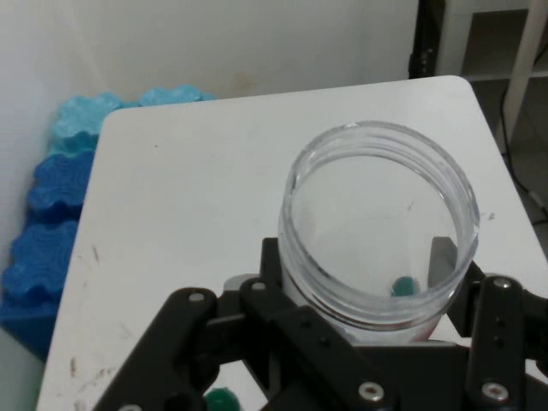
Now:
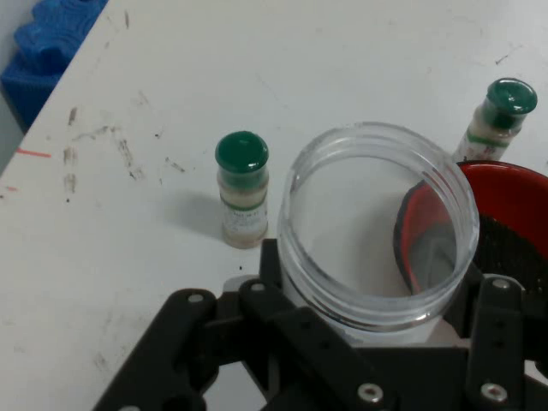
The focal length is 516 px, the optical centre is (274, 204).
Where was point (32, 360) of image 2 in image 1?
out of view
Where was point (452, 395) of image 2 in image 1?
on the gripper
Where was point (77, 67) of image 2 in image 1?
[65, 314]
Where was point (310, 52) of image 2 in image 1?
[253, 242]
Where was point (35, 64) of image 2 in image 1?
[25, 301]
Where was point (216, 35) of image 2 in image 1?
[172, 247]
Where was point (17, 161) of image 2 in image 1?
out of view
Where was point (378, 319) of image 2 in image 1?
moved
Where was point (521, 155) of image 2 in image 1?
hidden
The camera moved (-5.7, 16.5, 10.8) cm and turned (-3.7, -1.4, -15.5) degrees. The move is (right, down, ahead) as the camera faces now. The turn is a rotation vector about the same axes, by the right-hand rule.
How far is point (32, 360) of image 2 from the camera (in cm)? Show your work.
Match in image 1: out of view, so can't triangulate
Estimated depth ≈ 36.9 cm
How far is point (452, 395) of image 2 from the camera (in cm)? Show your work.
Match in image 1: it moves with the camera, so can't triangulate
Estimated depth ≈ 10.3 cm
